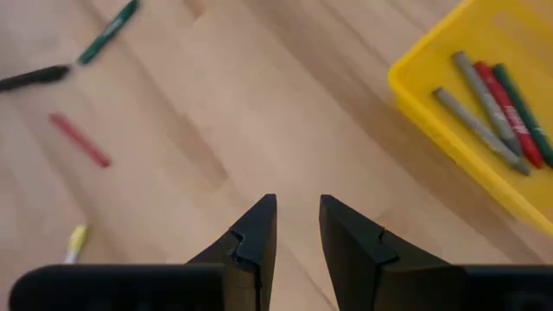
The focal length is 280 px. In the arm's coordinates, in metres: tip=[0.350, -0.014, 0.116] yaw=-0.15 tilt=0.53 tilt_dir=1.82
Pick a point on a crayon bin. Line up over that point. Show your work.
Crayon bin: pixel (499, 29)
Going straight down, the gripper lands at: (321, 198)
Offset right in the picture ≈ 0.134 m
Offset up in the picture ≈ 0.124 m
Picture right, in the arm's axes = (cos(yaw), sin(yaw)) = (cos(-0.15), sin(-0.15)) = (0.989, -0.149)
Picture up, in the arm's axes = (-sin(yaw), cos(yaw)) = (0.149, 0.989)
Move = offset right × picture right + offset up × picture up = 0.134 × (0.989, -0.149) + 0.124 × (0.149, 0.989) = (0.151, 0.103) m
Target = tip + move = (0.350, -0.014) + (0.151, 0.103) = (0.501, 0.089) m
Length of the move = √(0.151² + 0.103²) = 0.183 m
Lined up before the move (within 0.02 m)? 0.183 ≥ 0.02, so no
